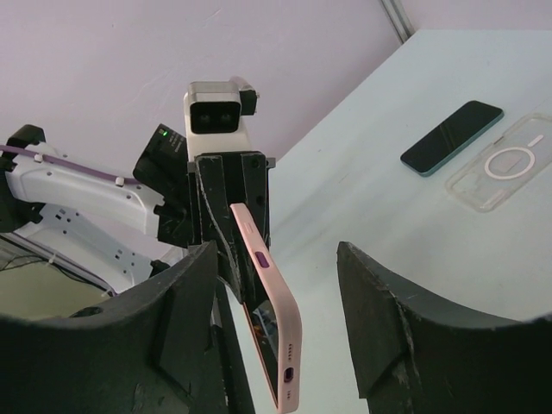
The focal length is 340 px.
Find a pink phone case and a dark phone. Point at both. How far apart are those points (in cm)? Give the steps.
Pink phone case: pixel (286, 310), depth: about 16.0 cm
Dark phone: pixel (476, 116), depth: about 50.6 cm
Gap across the image: about 34.9 cm
Depth gap = 50.6 - 16.0 = 34.6 cm
Total distance = sqrt(gap across the image^2 + depth gap^2) = sqrt(34.9^2 + 34.6^2) = 49.1 cm
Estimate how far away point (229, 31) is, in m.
0.73
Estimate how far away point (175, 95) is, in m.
0.76
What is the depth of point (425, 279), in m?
0.41
